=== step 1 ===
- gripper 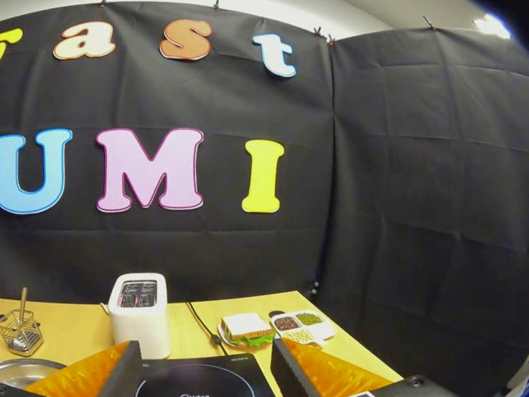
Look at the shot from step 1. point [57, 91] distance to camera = 61 centimetres
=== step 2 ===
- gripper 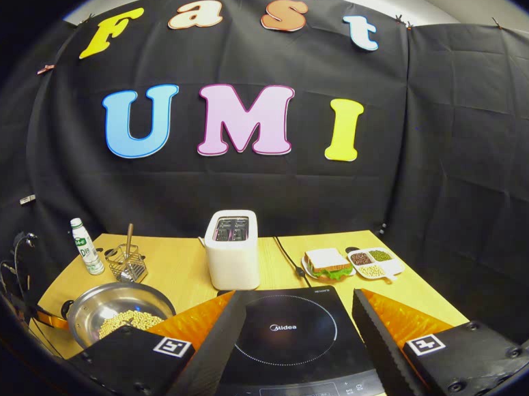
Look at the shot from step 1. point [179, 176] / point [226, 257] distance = 38 centimetres
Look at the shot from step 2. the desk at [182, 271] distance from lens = 62 centimetres
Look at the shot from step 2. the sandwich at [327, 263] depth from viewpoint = 57 centimetres
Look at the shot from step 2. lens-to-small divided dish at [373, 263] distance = 58 centimetres
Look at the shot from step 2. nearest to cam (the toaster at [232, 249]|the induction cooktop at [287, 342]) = The induction cooktop
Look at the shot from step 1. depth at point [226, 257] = 95 centimetres
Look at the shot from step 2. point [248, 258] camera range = 50 centimetres
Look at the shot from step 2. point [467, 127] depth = 59 centimetres
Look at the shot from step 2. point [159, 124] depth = 71 centimetres
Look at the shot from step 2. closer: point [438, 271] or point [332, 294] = Point [332, 294]
